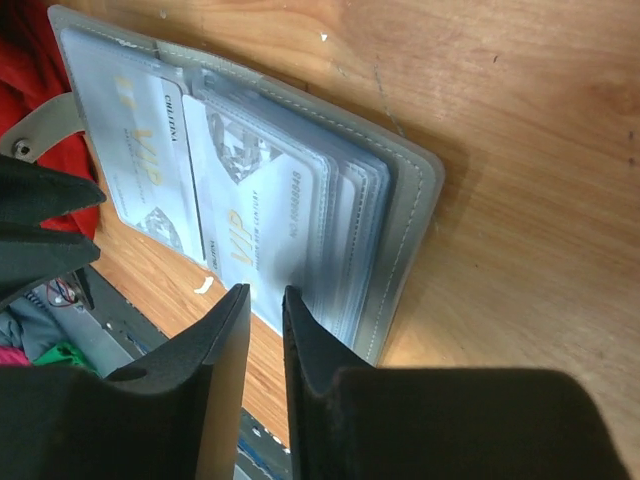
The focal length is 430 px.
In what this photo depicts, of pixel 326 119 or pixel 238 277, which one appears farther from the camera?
pixel 238 277

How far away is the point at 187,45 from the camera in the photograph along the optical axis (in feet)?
0.461

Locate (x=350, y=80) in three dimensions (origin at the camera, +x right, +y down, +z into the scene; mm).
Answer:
(7, -40, 109)

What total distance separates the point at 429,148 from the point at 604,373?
0.221 ft

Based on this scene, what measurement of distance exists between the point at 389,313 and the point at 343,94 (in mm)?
66

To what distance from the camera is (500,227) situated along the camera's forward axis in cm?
10.4

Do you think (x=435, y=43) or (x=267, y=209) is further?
(x=267, y=209)

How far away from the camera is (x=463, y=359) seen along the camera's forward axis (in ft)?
0.441

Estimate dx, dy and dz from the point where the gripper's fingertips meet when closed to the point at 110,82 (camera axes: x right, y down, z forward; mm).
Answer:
(-57, -77, 3)

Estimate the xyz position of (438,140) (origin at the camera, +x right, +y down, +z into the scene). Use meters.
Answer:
(0.027, -0.023, 0.103)

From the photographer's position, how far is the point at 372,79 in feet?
0.345

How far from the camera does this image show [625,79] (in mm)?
76

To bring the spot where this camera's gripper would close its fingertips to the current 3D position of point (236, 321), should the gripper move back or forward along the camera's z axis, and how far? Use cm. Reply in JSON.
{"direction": "back", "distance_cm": 4.0}

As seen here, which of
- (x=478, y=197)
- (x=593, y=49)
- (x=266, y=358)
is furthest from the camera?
(x=266, y=358)

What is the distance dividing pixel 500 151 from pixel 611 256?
31mm

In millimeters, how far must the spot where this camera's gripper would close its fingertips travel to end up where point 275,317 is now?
19

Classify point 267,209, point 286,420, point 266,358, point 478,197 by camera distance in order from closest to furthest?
point 478,197
point 267,209
point 266,358
point 286,420

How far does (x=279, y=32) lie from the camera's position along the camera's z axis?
0.115 metres

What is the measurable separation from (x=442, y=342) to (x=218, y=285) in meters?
0.126

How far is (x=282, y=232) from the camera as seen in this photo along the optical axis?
0.134 meters

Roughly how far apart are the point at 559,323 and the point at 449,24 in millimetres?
73

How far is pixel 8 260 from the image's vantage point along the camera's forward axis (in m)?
0.141

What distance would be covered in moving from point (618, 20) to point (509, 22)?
1.6 centimetres

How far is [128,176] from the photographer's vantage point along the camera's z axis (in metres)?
0.184

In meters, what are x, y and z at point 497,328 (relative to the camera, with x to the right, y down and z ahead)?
(0.047, 0.024, 0.120)

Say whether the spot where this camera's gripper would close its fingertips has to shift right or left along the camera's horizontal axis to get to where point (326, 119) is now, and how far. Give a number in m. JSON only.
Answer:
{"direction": "right", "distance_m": 0.021}
